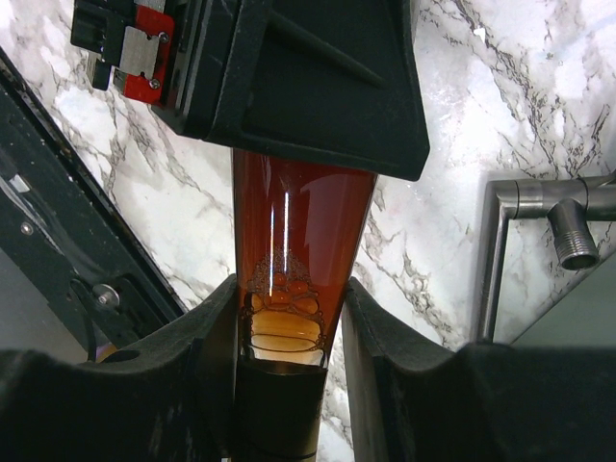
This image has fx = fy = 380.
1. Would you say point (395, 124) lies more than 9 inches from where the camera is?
nope
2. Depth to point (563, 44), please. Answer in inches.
8.9
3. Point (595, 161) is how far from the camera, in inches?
9.8
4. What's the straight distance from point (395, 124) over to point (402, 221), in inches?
7.5
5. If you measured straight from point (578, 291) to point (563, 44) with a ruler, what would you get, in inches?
6.6
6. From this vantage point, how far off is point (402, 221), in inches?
11.4
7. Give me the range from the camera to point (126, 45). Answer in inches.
3.1
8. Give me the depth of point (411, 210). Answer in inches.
11.2
